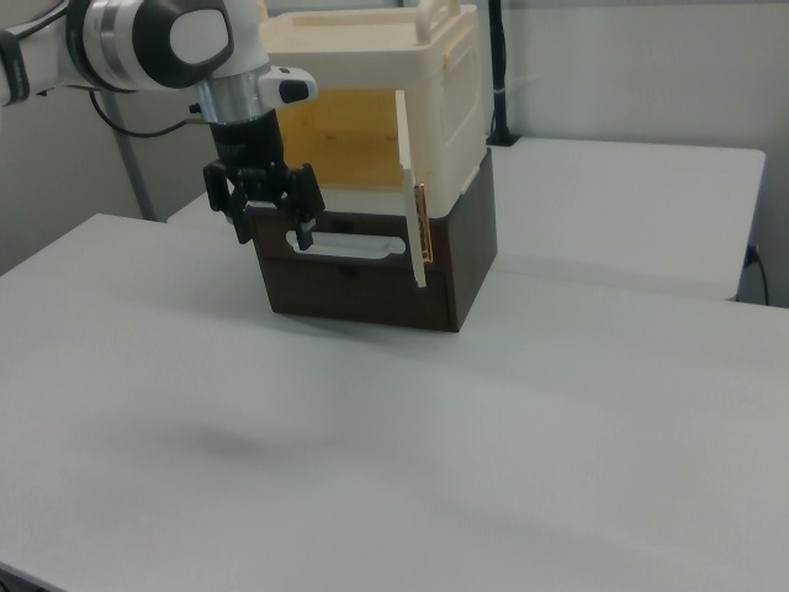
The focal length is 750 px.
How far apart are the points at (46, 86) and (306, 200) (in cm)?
28.5
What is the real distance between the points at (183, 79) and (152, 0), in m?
0.07
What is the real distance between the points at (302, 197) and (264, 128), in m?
0.09
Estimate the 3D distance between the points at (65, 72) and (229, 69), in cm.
15.9
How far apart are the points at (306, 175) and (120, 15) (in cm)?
25.4
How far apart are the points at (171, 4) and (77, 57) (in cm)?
11.9
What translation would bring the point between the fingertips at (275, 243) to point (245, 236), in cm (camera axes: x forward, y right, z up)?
1.5, -4.0, 1.0
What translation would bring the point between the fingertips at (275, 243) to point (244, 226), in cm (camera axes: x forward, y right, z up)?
1.1, -4.0, 2.2
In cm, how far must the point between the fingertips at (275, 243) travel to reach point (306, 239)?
5.5
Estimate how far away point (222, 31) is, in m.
0.73
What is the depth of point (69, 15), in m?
0.72
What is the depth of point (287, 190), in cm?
89.0
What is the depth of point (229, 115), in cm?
80.0
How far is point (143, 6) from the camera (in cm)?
67.8
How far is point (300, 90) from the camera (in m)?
0.82
